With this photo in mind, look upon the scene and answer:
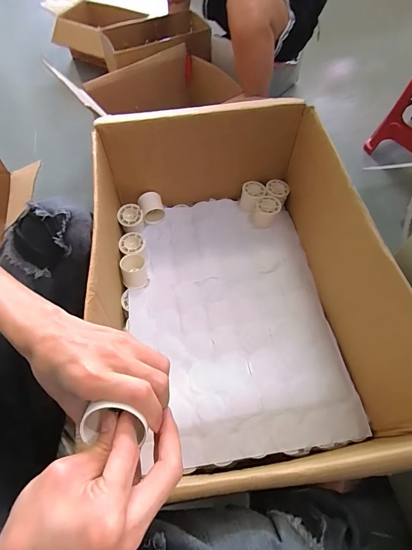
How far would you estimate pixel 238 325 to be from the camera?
0.611 meters

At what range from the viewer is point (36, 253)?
411 millimetres

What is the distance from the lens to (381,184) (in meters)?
1.157

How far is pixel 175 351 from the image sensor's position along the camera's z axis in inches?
23.03

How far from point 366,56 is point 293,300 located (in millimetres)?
1906

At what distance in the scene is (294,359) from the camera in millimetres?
577

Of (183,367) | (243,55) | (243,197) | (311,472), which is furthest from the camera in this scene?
(243,55)

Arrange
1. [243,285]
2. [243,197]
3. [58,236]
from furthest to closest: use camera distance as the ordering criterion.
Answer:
[243,197] → [243,285] → [58,236]

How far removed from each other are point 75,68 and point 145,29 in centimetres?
58.1

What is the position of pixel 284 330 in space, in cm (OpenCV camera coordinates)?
(15.0, 10.6, 60.2)

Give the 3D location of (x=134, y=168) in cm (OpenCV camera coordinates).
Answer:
(-15.3, -22.7, 66.1)

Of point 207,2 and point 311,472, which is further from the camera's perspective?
point 207,2

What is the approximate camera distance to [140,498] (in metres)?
0.206

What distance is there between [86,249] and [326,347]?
458mm

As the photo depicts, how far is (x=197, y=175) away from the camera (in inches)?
27.93

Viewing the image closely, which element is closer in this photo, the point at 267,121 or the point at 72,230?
the point at 72,230

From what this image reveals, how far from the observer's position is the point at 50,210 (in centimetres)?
41.9

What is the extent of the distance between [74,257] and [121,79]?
90.4 centimetres

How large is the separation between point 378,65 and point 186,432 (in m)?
2.158

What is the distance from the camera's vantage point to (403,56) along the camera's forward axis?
167.7 cm

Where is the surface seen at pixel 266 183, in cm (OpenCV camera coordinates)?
(14.5, -21.9, 74.5)

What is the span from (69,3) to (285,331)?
1.762m

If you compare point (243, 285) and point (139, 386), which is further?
point (243, 285)
